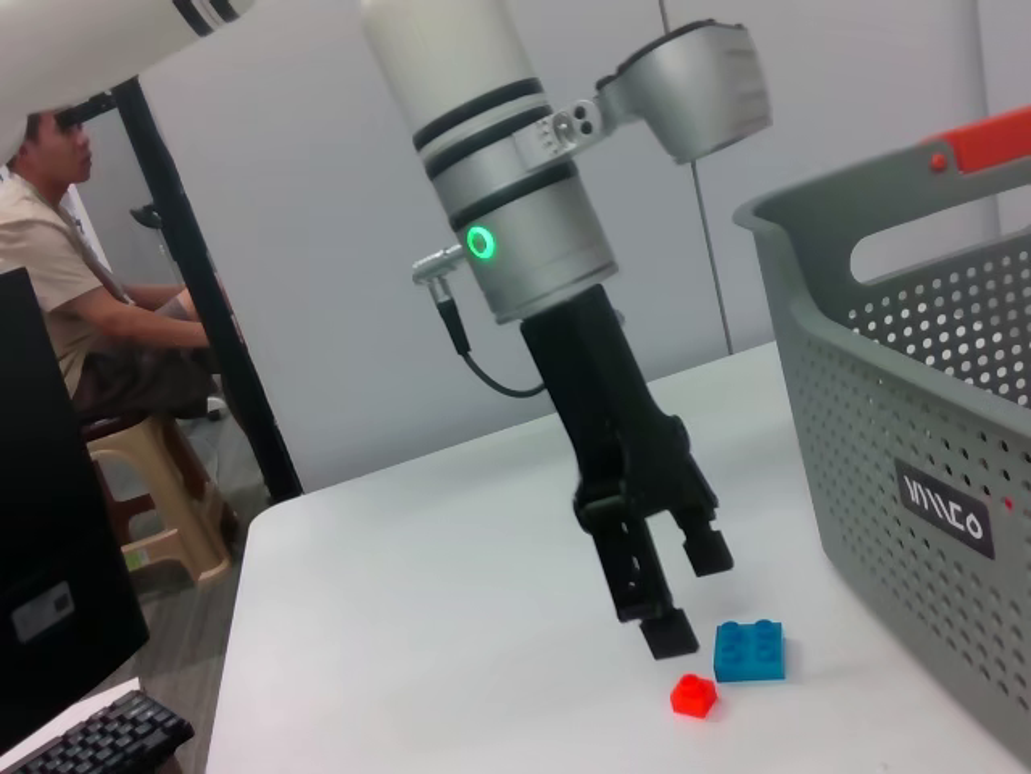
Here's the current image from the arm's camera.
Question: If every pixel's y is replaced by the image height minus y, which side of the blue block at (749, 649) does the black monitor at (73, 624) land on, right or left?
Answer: Left.

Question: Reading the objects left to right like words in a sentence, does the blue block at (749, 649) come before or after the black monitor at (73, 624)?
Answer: After.

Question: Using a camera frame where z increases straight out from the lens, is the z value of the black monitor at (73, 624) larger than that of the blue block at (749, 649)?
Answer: Yes.

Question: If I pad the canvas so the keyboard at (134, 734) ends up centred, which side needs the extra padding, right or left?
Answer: Left.

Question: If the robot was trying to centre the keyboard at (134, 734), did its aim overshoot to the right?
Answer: Yes.

